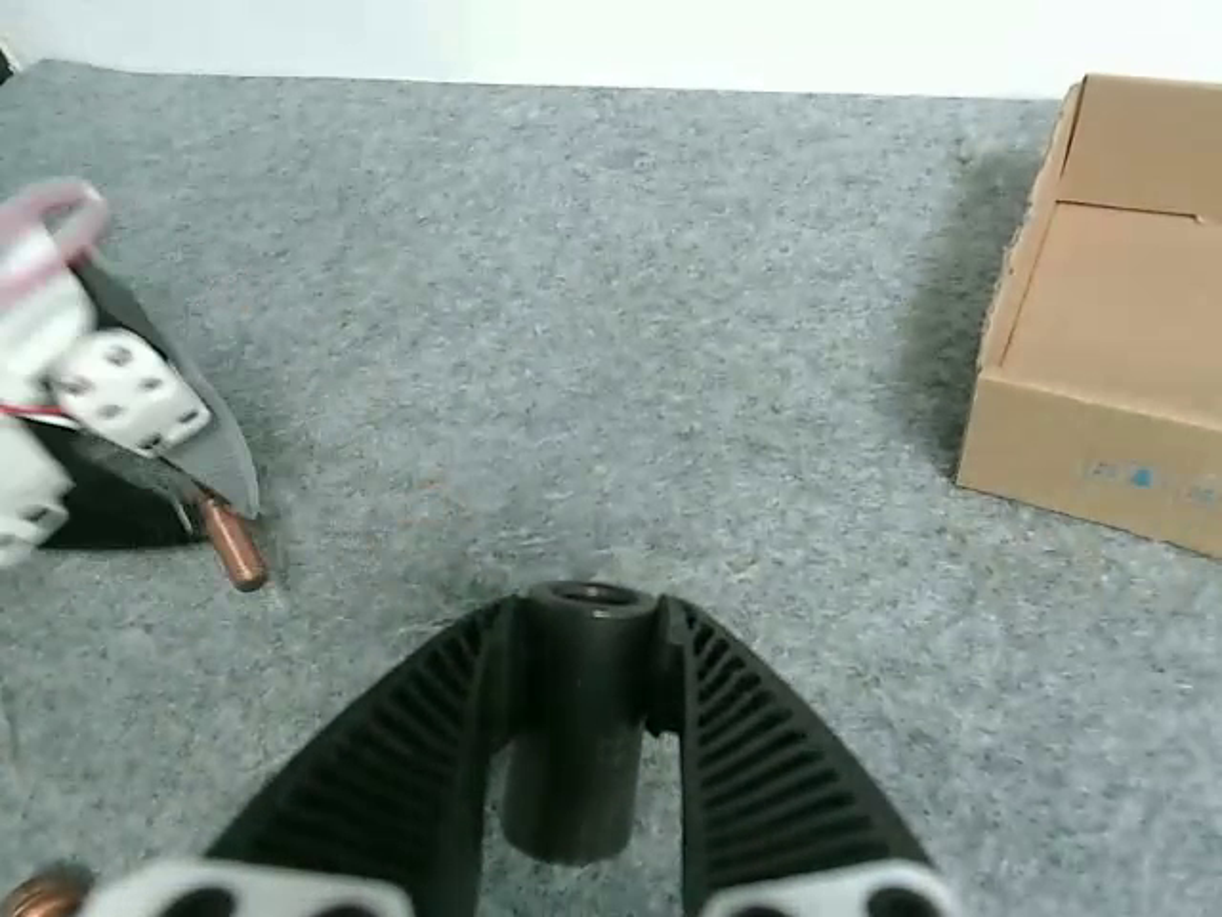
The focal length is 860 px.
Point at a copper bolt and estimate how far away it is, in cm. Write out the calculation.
Position in the image: (231, 539)
Endpoints: (209, 495), (256, 589)
Apparent span = √((256 − 209)² + (589 − 495)²) = 105 px
Actual span ≈ 2.9 cm
Depth = focal length × actual span ÷ apparent span = 860 × 2.9 ÷ 105 = 23.8 cm
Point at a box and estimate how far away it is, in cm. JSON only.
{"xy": [1096, 402], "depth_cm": 21.5}
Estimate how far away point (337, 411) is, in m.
0.33
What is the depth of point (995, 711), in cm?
22.1
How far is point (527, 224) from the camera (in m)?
0.39
